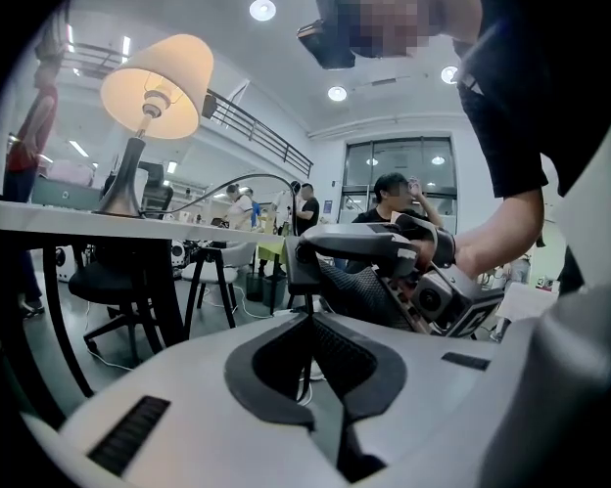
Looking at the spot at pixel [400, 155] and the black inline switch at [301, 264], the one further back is the spot at pixel [400, 155].
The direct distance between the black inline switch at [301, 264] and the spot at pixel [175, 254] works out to 259 cm.
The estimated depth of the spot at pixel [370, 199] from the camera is 428 cm.
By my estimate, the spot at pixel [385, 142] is 401 cm from the camera.
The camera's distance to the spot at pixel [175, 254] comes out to 182 cm.
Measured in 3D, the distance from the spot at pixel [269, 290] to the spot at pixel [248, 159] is 317 cm.
